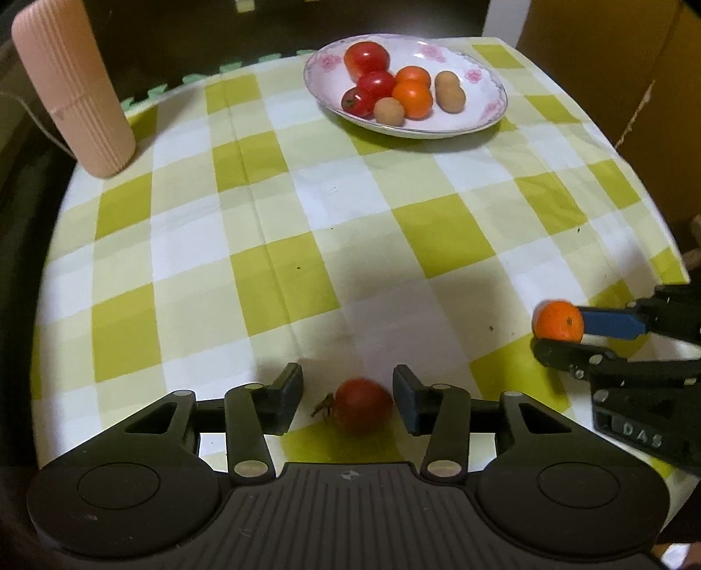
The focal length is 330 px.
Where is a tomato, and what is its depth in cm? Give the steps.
Position in the image: (363, 405)
Edge pixels: (344, 430), (367, 378)
Apparent size = sqrt((367 - 344)^2 + (430 - 378)^2) = 57 px
Actual size: about 2.8 cm
Depth = focal length * actual size / apparent size = 330 * 2.8 / 57 = 16.2 cm
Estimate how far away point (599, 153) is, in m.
0.256
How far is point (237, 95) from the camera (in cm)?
26.9
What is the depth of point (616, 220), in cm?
22.4
